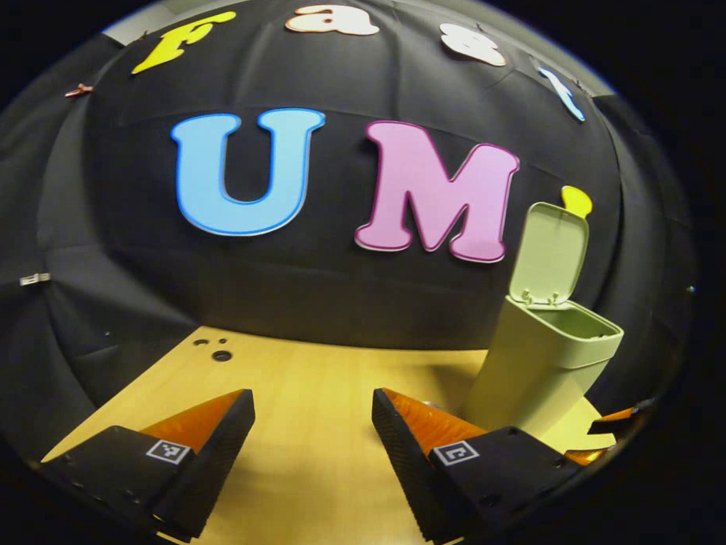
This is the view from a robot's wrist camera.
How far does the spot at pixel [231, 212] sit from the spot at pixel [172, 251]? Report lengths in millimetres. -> Approximately 196 millimetres
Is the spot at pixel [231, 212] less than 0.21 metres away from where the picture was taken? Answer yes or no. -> No
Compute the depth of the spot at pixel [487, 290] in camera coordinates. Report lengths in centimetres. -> Approximately 57.4 centimetres
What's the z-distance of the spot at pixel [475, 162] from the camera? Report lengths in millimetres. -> Approximately 480 millimetres
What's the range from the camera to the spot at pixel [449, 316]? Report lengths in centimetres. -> Approximately 60.1 centimetres
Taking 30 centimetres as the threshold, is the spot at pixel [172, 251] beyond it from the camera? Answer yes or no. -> Yes
